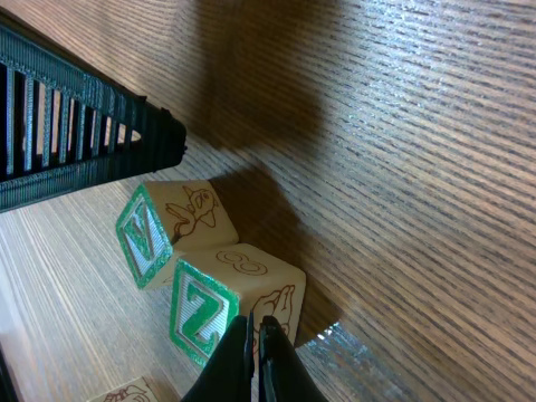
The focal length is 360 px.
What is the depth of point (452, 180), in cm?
8.7
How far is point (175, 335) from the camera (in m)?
0.119
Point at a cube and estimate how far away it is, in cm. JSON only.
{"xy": [173, 221], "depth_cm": 12.3}
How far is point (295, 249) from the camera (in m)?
0.119
